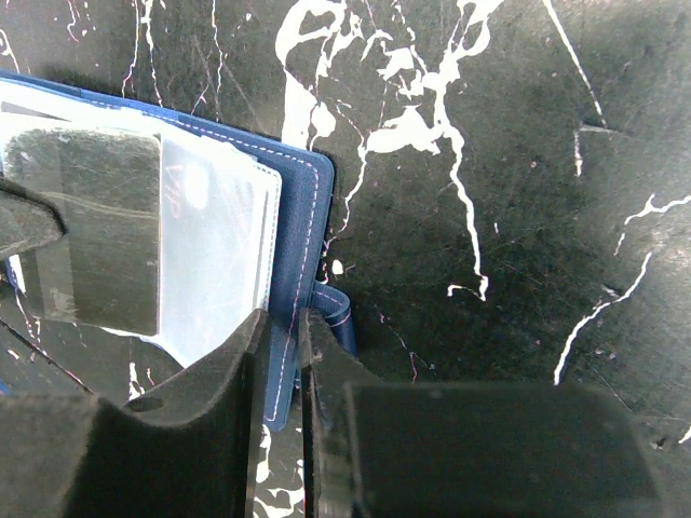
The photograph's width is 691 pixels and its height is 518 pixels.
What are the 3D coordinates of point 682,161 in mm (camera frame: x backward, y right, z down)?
(-97, 66, -19)

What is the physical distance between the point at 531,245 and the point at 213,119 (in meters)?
0.100

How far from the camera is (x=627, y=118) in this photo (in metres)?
0.099

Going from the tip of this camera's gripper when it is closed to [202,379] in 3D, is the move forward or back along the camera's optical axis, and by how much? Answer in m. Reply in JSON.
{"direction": "back", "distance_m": 0.062}

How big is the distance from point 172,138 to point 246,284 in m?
0.052

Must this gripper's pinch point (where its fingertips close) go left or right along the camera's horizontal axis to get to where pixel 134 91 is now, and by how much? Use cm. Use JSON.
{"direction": "left", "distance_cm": 5.3}

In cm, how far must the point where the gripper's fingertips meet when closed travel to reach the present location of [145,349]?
9.7

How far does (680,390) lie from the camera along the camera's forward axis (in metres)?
0.112

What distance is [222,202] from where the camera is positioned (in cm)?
14.1

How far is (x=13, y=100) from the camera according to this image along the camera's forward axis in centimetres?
17.7

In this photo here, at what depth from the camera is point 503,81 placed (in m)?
0.106

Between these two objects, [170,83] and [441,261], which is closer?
[441,261]

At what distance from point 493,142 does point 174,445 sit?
95 mm

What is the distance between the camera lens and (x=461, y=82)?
0.110 meters

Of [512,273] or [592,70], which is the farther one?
[512,273]

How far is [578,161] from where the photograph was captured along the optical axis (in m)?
0.105

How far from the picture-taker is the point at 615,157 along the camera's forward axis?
0.102 metres

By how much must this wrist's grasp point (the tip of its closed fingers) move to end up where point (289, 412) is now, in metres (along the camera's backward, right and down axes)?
(-0.028, -0.001, 0.039)

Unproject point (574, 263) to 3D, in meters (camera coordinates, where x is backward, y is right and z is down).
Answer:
(-0.113, 0.053, 0.001)

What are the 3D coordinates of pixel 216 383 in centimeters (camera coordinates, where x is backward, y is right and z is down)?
(-8.3, -2.4, 2.3)

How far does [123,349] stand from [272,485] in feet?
0.312

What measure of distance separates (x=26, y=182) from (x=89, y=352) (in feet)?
0.361

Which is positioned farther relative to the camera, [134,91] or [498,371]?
[134,91]

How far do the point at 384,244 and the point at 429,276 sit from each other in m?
0.015

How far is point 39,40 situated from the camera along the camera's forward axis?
171 millimetres

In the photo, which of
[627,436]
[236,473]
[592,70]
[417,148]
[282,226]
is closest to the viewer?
[627,436]

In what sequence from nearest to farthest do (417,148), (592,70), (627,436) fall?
(627,436) < (592,70) < (417,148)
